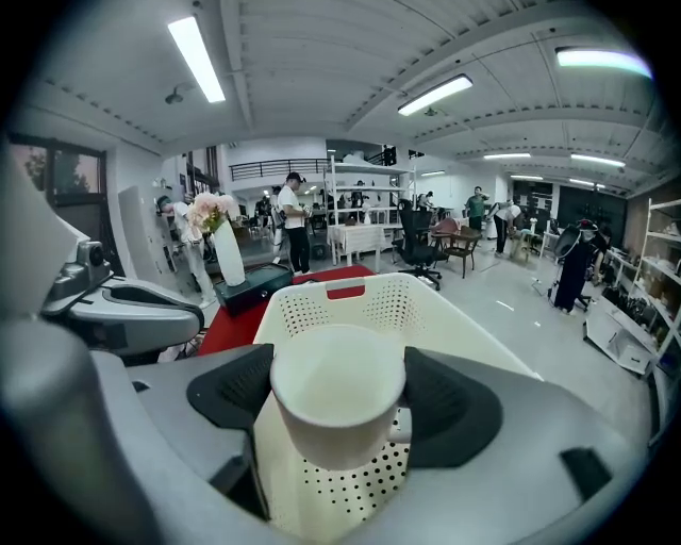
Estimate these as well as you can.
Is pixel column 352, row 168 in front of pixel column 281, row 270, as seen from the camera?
no
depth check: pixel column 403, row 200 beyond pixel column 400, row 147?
no
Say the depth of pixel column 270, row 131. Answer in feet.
7.9 ft
